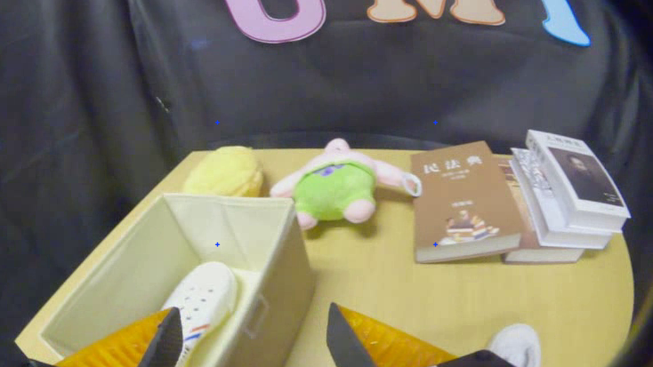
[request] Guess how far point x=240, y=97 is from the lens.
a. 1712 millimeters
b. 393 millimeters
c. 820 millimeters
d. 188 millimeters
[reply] c.
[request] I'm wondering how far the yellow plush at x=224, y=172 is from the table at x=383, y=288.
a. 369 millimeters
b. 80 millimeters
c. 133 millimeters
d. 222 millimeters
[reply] a.
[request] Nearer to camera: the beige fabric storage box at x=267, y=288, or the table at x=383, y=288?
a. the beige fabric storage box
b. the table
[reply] a.
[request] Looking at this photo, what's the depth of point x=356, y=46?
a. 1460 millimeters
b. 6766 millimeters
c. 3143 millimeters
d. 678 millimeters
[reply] d.
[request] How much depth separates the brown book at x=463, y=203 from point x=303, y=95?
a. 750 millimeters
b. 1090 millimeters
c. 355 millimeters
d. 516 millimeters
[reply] c.
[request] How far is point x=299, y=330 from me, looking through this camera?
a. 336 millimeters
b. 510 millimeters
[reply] a.
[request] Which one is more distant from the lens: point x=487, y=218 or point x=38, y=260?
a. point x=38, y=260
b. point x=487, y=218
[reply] a.
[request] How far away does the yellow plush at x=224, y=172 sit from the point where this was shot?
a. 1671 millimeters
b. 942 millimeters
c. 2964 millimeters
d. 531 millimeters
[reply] d.
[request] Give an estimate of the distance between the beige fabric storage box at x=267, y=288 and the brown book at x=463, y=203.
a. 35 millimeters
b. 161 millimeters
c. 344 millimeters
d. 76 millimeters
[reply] c.
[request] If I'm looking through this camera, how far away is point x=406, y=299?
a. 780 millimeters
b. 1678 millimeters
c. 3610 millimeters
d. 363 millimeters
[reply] d.
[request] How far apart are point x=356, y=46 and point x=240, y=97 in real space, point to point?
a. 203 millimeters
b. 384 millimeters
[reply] b.
